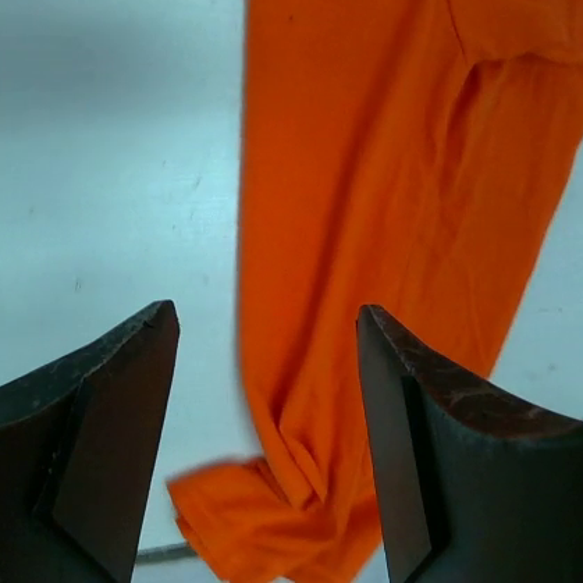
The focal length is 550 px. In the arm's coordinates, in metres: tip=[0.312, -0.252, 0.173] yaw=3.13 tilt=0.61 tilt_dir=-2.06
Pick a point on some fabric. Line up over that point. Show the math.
Fabric: pixel (429, 50)
Spot straight below the gripper: (188, 192)
Offset right in the image ≈ 0.123 m
Offset up in the image ≈ 0.069 m
Image right, in the arm's axes = (cos(yaw), sin(yaw)) = (cos(3.13), sin(3.13)) = (-1.000, 0.012)
Image up, in the arm's axes = (-sin(yaw), cos(yaw)) = (-0.012, -1.000)
Move = offset right × image right + offset up × image up = 0.123 × (-1.000, 0.012) + 0.069 × (-0.012, -1.000) = (-0.124, -0.068) m
Goal = tip + move = (0.312, -0.252) + (-0.124, -0.068) = (0.188, -0.320) m
Distance to move = √((-0.124)² + (-0.068)²) = 0.141 m
Lined up to begin with (within 0.02 m)? 0.141 ≥ 0.02, so no
